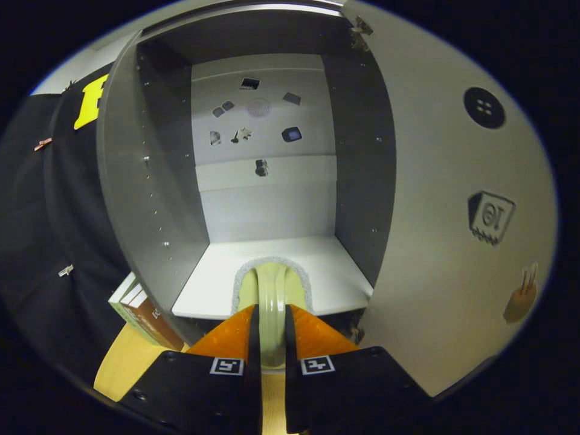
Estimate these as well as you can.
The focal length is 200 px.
A straight line from the spot at (226, 208) to the grey cabinet at (153, 199) would be 9.8 inches long.
The nearer to the camera, of the spot at (193, 218) and the grey cabinet at (153, 199), is the grey cabinet at (153, 199).
The spot at (226, 208) has a depth from the camera of 20.5 inches.
Along the camera's viewing axis, the spot at (243, 351) is 3.0 inches out.
As the crow flies, the spot at (141, 306) to the spot at (205, 171) is 16.9 inches.
The camera sees the spot at (287, 132) at a depth of 18.2 inches.
Seen from the camera, the spot at (205, 171) lies at a depth of 18.8 inches.
